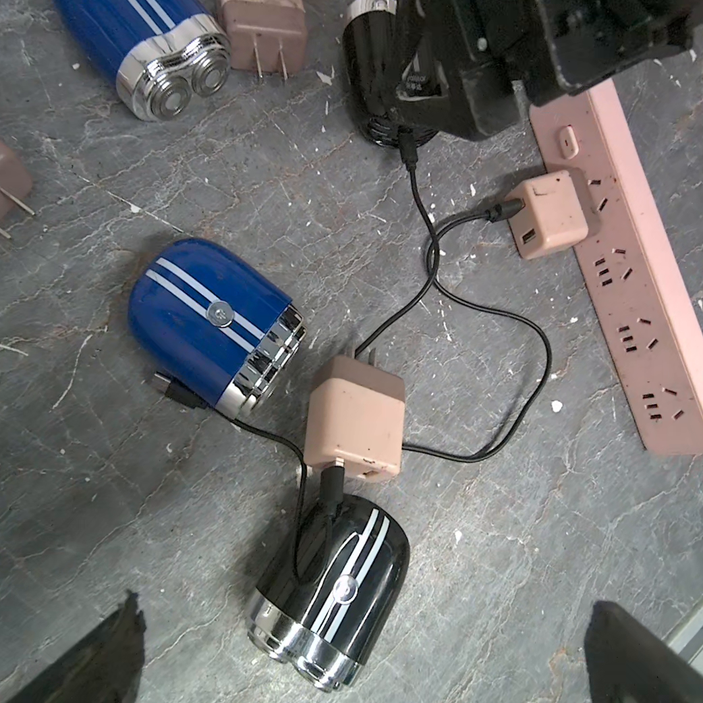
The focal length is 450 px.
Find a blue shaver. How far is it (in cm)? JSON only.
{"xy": [216, 323], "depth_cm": 18.5}
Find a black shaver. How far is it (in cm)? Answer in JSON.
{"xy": [324, 596], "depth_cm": 18.2}
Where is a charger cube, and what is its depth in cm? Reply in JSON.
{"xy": [355, 402], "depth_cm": 19.7}
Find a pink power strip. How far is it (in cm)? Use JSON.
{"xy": [670, 382], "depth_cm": 26.7}
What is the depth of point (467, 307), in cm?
26.5
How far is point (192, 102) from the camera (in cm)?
22.8
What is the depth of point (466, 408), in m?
0.26
